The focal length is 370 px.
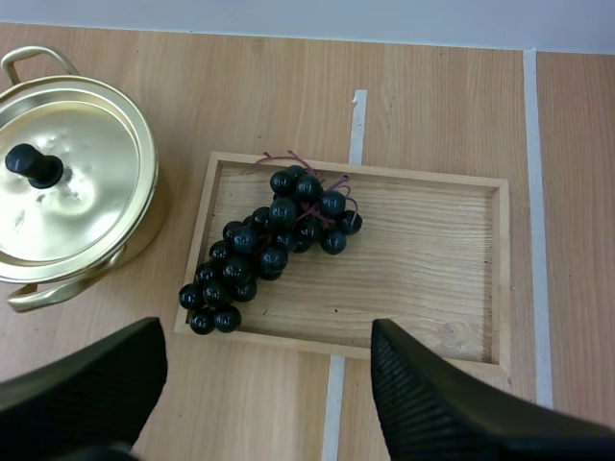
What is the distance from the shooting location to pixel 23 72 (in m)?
0.401

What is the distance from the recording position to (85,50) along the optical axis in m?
0.403

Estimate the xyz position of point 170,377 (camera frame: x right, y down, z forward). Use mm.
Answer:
(-119, 122, 313)

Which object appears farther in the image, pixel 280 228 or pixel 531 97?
pixel 531 97

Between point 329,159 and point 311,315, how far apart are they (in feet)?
0.479

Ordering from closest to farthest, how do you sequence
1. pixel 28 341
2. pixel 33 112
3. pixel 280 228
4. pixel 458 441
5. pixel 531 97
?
pixel 458 441
pixel 280 228
pixel 33 112
pixel 28 341
pixel 531 97

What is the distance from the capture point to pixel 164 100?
0.381 meters

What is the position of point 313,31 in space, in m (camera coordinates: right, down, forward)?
(0.002, -0.210, 0.382)

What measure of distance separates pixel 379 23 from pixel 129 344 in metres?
0.371

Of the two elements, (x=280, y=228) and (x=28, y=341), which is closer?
(x=280, y=228)

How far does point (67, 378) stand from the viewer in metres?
0.073

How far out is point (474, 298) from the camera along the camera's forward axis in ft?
1.008

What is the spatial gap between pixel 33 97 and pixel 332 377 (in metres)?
0.338

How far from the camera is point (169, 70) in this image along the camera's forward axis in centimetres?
39.0

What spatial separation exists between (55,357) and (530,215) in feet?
1.438

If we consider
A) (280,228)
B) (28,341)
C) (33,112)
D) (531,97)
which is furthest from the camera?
(531,97)

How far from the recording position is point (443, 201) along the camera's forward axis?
328 mm

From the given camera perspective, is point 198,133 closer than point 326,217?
No

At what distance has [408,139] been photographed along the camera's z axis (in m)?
0.354

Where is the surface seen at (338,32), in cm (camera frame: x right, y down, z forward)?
(2.7, -20.6, 37.8)

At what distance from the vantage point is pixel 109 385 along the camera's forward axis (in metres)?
0.086

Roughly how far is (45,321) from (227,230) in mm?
194

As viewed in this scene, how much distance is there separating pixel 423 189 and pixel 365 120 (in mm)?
90
